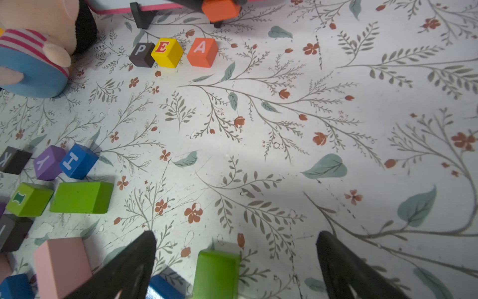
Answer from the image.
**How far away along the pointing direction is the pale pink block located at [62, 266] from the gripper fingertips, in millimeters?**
22 millimeters

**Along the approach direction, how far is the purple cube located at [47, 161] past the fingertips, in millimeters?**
112 millimeters

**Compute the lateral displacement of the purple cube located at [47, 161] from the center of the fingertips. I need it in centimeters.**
Left 23.4 centimeters

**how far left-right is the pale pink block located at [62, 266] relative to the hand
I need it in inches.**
Left 5.9 inches

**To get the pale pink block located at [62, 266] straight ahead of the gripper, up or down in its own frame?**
Down

